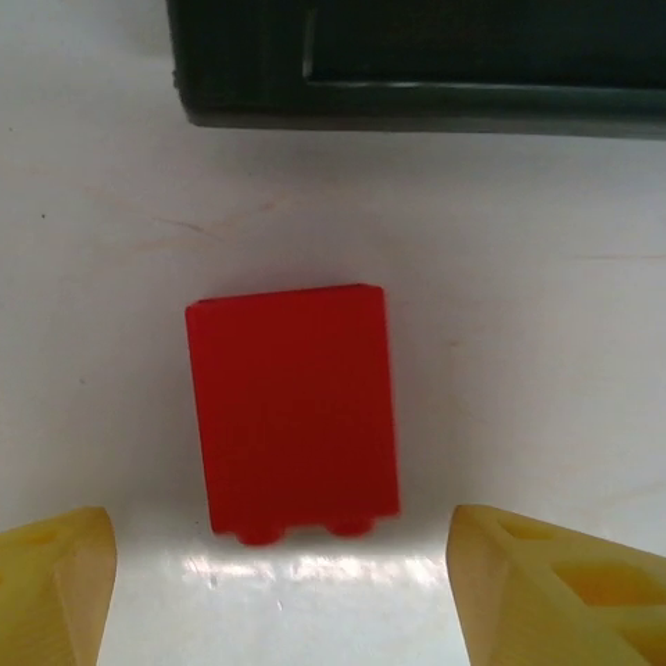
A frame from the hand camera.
[INFO] the red brick above/below tool axis (wrist cam): 0.02 m up
